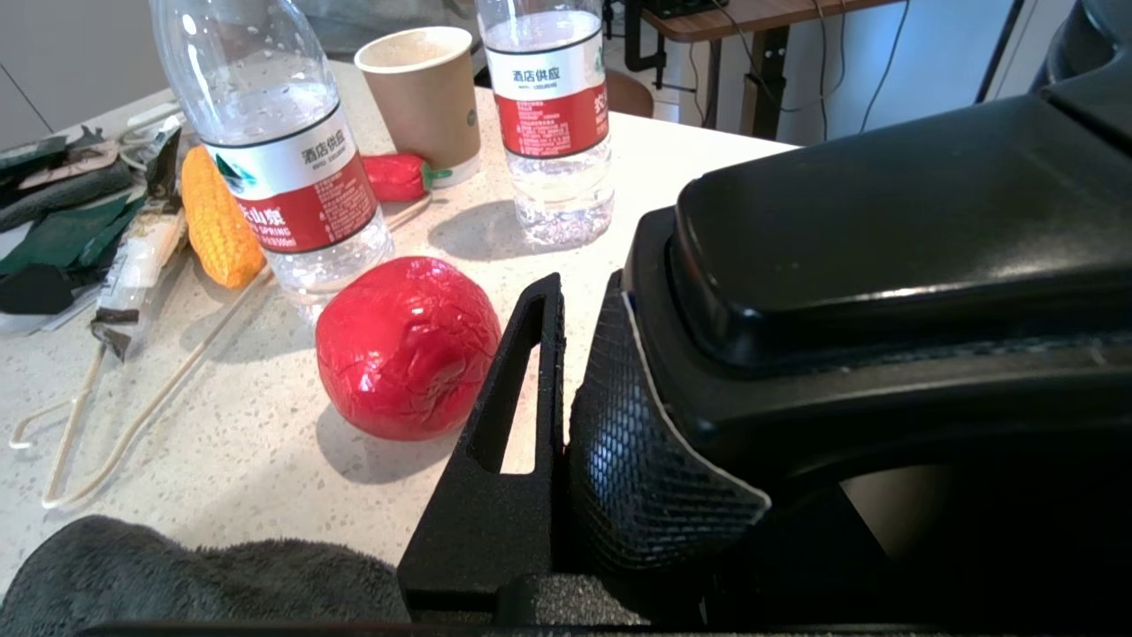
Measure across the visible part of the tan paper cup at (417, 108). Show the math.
True span: about 6.5 cm
Endpoints: (380, 111), (475, 104)
Span in the image = sqrt((475 - 380)^2 + (111 - 104)^2) = 95 px
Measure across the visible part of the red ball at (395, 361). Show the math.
True span: about 7.9 cm
Endpoints: (364, 430), (442, 261)
Span in the image = sqrt((442 - 364)^2 + (430 - 261)^2) = 186 px
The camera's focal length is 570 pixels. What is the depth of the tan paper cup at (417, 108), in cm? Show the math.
Depth = focal length * true span / span in the image = 570 * 6.5 / 95 = 39.0 cm
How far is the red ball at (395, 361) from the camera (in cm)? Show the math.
Depth = focal length * true span / span in the image = 570 * 7.9 / 186 = 24.2 cm
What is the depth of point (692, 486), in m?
0.063
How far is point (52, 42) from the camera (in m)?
1.299
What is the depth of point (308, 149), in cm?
25.2
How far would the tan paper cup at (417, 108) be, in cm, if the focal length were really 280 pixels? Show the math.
Depth = focal length * true span / span in the image = 280 * 6.5 / 95 = 19.2 cm
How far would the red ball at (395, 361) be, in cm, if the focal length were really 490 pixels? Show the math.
Depth = focal length * true span / span in the image = 490 * 7.9 / 186 = 20.8 cm
